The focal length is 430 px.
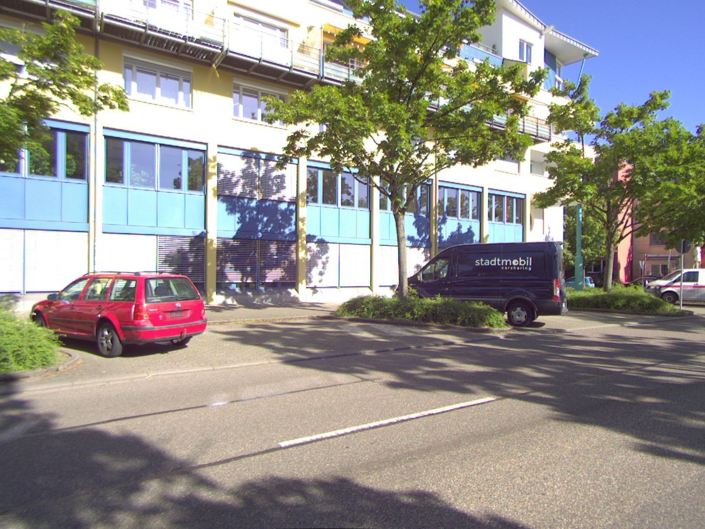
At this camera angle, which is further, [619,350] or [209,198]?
[209,198]

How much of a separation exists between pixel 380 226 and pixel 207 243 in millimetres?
8741

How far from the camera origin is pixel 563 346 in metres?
9.51

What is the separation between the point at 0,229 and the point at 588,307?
72.3ft

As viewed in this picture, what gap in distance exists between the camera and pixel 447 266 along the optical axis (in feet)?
46.9

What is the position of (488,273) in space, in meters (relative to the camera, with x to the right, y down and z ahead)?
(4.21, 0.25, 13.69)

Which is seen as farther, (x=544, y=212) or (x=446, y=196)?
(x=544, y=212)

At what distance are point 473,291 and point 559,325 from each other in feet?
8.42

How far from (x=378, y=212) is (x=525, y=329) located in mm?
10907

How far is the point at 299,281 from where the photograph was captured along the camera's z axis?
18856 millimetres

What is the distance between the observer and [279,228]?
18523 millimetres

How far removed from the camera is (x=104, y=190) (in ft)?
48.1

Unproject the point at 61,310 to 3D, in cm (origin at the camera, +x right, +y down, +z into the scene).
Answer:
(-567, 86, 816)

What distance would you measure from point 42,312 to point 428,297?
9752 millimetres

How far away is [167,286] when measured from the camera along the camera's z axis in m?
8.72

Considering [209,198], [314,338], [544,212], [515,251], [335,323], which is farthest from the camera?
[544,212]

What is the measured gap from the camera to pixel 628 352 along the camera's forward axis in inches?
346

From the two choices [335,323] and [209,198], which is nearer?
[335,323]

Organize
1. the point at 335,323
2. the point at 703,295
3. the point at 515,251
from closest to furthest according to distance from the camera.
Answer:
the point at 335,323
the point at 515,251
the point at 703,295

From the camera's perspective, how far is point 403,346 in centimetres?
927

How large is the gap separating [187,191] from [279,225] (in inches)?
157

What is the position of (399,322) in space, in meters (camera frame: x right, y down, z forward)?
(1.32, 1.60, 12.43)

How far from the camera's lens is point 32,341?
20.9 feet
